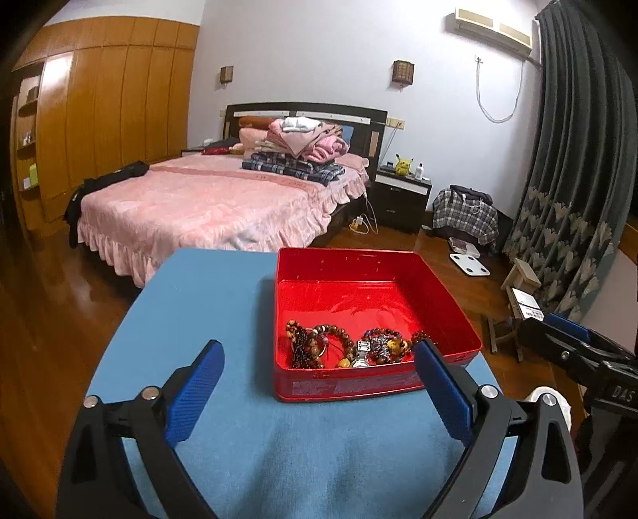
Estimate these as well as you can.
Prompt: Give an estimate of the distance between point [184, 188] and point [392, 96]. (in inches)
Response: Roughly 79.4 inches in a straight line.

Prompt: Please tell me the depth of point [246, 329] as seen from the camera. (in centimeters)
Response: 32.8 centimeters.

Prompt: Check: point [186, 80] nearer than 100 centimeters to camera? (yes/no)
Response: No.

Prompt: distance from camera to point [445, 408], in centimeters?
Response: About 7.4 centimeters.

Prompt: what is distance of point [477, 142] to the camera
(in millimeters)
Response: Its depth is about 1706 millimeters.

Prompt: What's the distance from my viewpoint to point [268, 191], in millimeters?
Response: Roughly 1071 millimeters.

